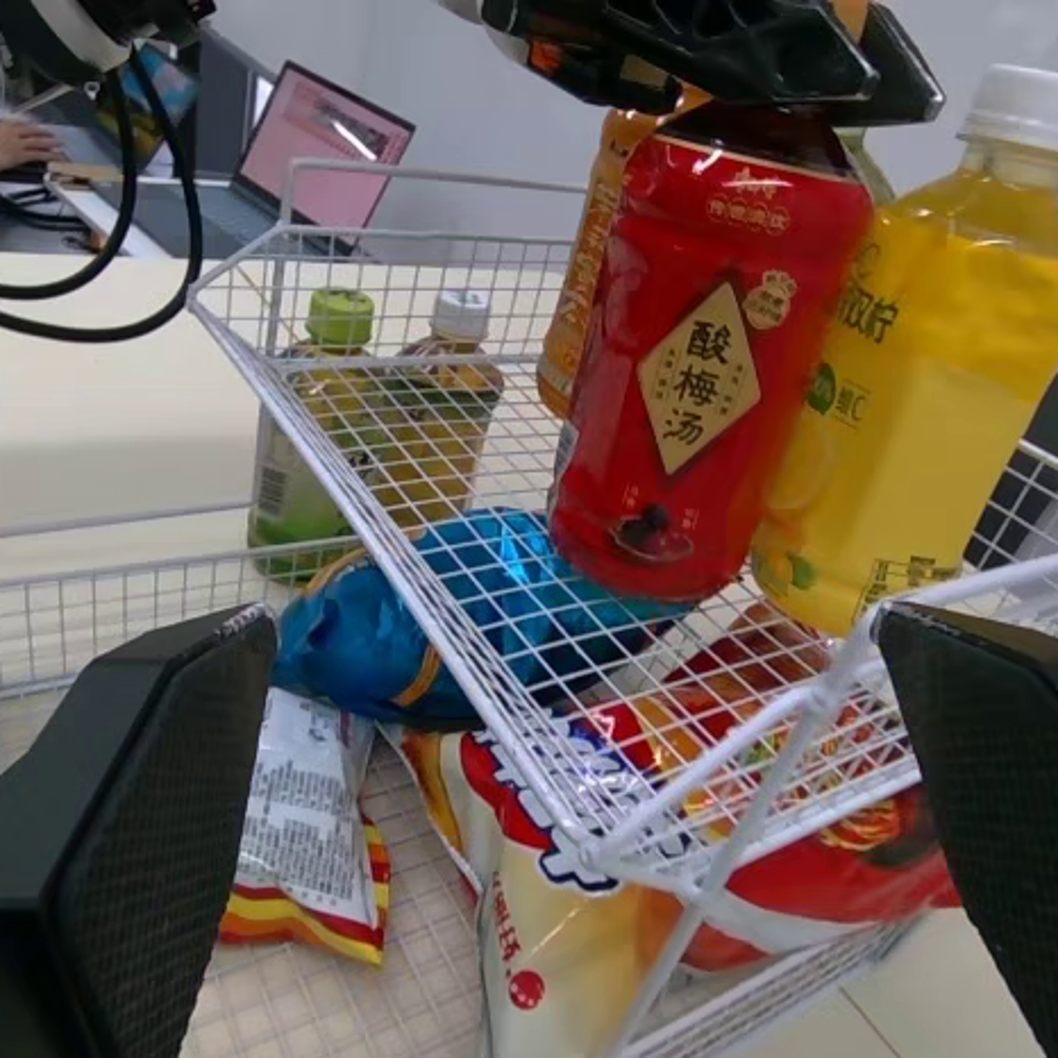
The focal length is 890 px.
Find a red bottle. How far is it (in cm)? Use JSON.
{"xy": [745, 210], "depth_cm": 18.6}
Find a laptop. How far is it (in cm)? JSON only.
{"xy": [296, 123], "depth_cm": 133.4}
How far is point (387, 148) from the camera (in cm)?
123.9
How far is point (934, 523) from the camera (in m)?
0.23
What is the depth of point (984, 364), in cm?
21.0
